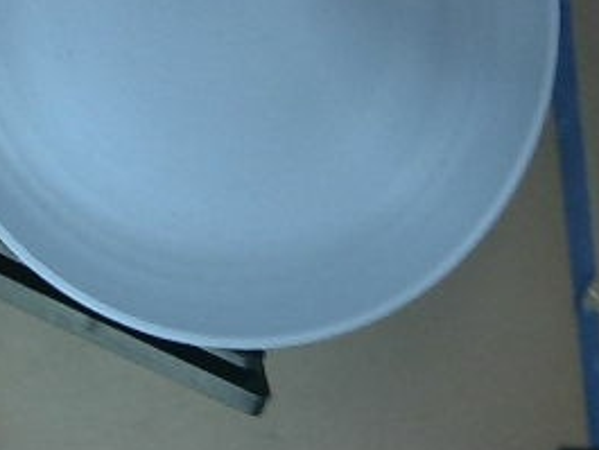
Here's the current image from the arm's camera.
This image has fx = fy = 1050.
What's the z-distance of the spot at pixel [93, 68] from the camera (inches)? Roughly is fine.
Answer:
13 inches.
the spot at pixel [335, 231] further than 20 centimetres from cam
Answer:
Yes.
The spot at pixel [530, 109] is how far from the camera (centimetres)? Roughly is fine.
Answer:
33 centimetres.
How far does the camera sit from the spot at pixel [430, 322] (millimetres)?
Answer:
412 millimetres.
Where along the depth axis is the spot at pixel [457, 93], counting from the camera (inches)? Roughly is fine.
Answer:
13 inches.
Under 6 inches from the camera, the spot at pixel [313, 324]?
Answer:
No.
